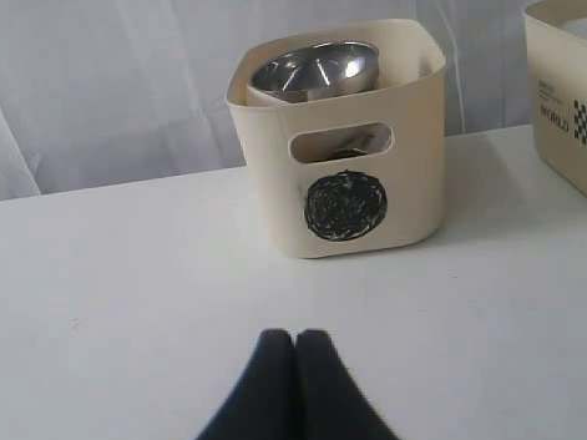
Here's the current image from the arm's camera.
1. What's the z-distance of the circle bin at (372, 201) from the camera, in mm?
484mm.
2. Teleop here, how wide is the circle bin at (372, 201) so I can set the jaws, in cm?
15.6cm.
